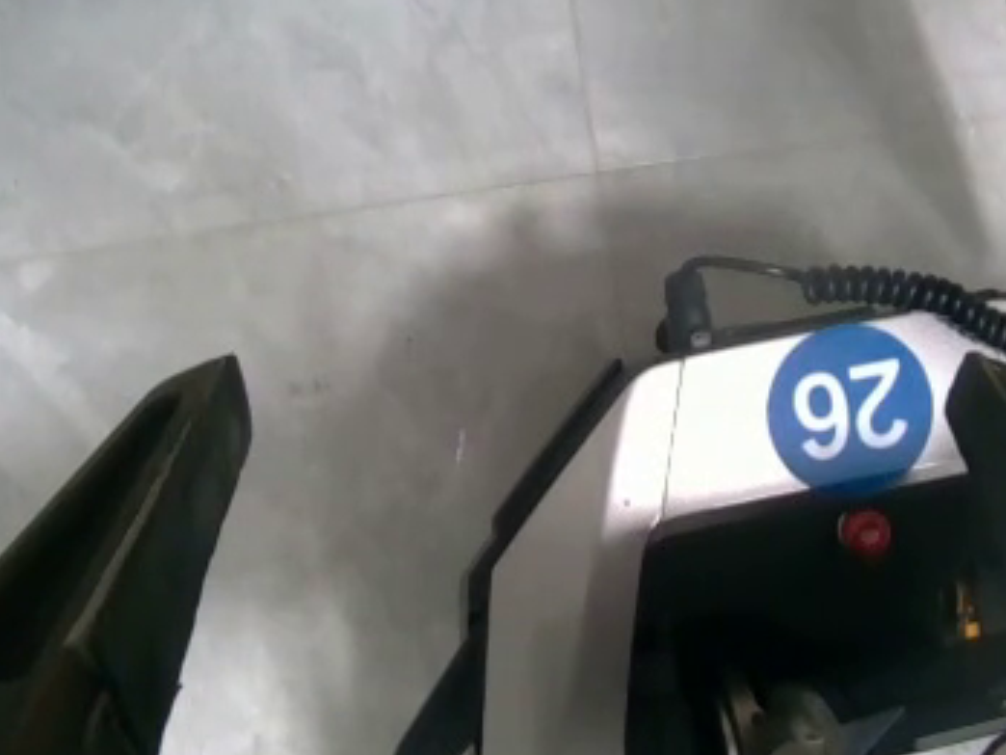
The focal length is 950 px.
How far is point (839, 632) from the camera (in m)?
0.541
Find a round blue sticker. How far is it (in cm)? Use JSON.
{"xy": [848, 391], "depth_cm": 52.7}
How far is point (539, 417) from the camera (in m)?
0.751
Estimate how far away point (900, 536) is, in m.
0.541
